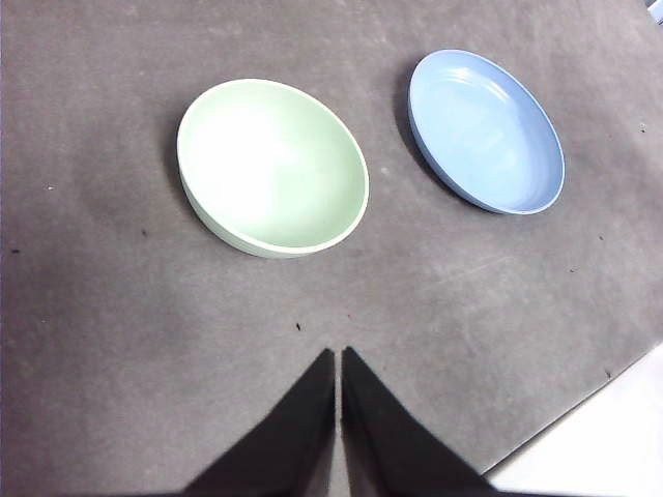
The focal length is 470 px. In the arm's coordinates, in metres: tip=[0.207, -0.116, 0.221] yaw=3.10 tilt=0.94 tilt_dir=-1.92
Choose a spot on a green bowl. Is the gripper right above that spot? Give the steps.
Green bowl: at (275, 175)
Spot straight below the gripper: (214, 452)
Error right in the picture ≈ 0.018 m
Error up in the picture ≈ 0.202 m
Picture right, in the arm's axes = (cos(yaw), sin(yaw)) = (cos(3.10), sin(3.10)) = (-0.999, 0.042)
Picture up, in the arm's axes = (-sin(yaw), cos(yaw)) = (-0.042, -0.999)
Move = error right × picture right + error up × picture up = 0.018 × (-0.999, 0.042) + 0.202 × (-0.042, -0.999) = (-0.026, -0.201) m
Target = tip + move = (0.207, -0.116) + (-0.026, -0.201) = (0.181, -0.317) m
Length of the move = √((-0.026)² + (-0.201)²) = 0.203 m
Lined up (within 0.02 m)? 0.203 ≥ 0.02, so no
